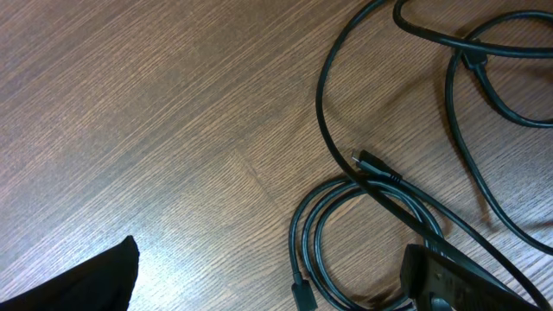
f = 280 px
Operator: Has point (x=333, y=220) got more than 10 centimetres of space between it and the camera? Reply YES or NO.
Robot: YES.
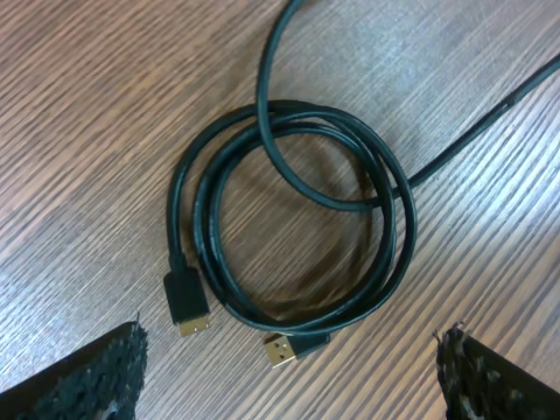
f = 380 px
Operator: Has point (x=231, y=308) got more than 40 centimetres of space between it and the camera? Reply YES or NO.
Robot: NO.
